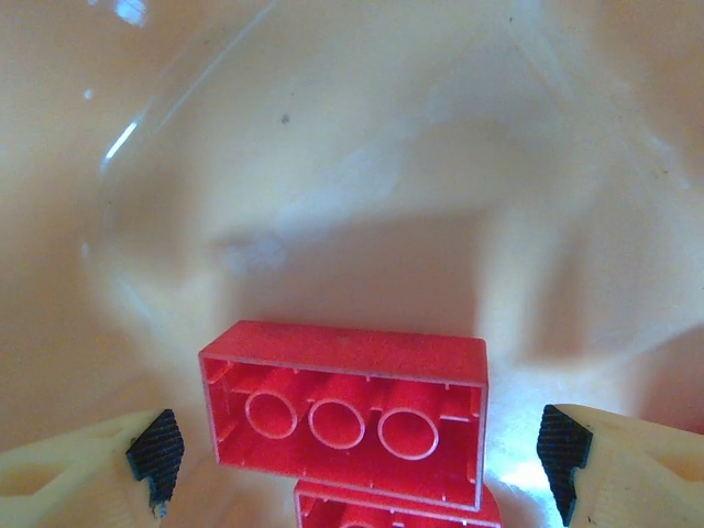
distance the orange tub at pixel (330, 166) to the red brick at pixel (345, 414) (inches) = 2.3
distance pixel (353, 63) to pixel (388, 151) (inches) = 0.8
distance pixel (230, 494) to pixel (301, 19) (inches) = 5.0
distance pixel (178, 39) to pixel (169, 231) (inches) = 1.9
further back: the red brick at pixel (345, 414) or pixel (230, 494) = pixel (230, 494)
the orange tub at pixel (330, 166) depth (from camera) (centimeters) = 10.3
